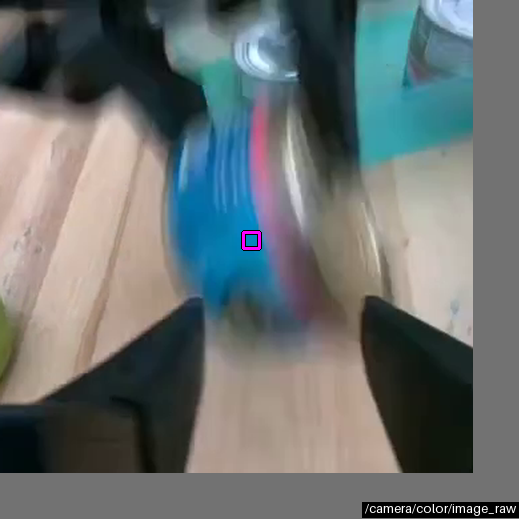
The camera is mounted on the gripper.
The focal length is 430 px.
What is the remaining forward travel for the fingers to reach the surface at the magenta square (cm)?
Approximately 2.1 centimeters.

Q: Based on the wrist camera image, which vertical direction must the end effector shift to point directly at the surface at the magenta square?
Up.

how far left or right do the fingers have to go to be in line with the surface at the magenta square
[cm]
0.7 centimeters to the left.

